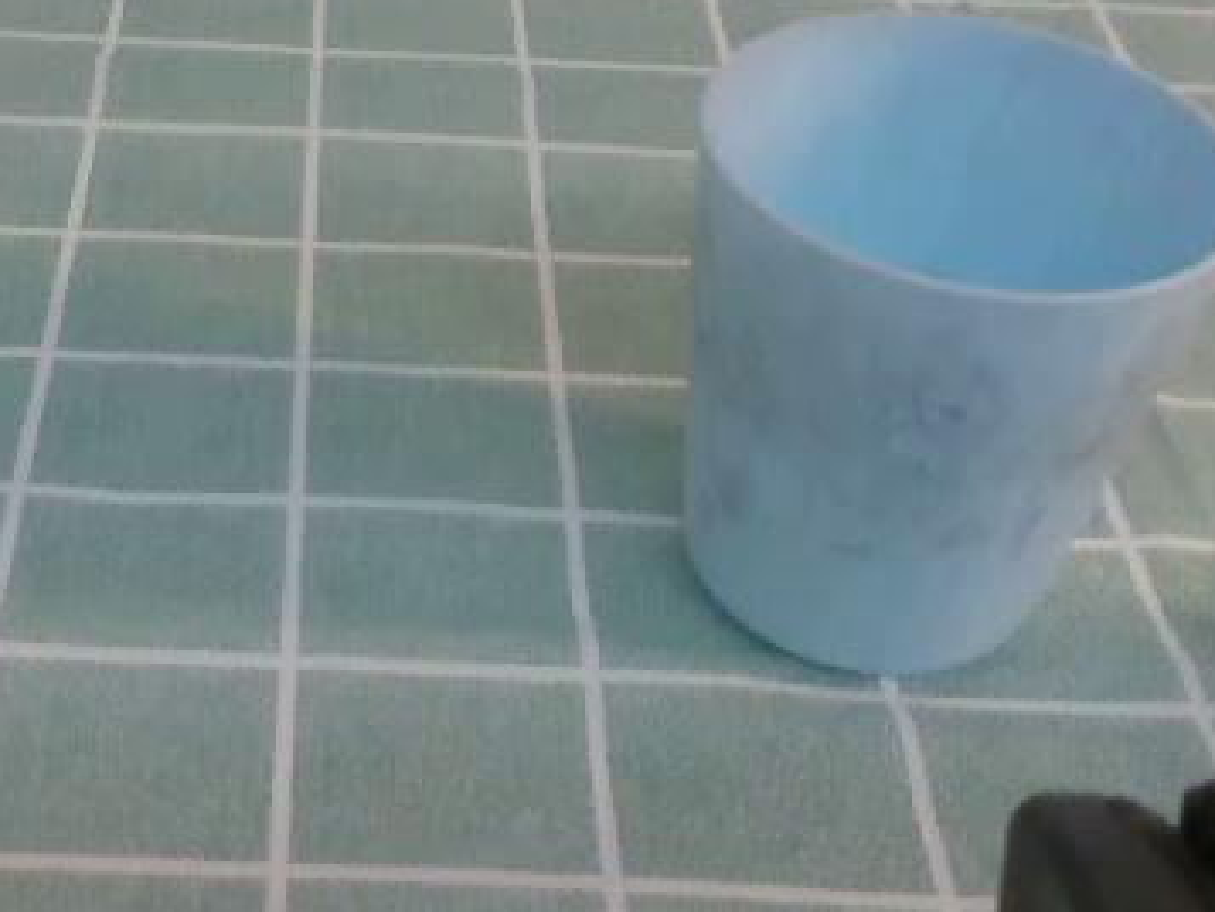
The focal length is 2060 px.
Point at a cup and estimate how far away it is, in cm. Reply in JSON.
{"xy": [954, 382], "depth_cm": 29.6}
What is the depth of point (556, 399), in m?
0.386
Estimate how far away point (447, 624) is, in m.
0.340
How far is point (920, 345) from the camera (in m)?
0.293
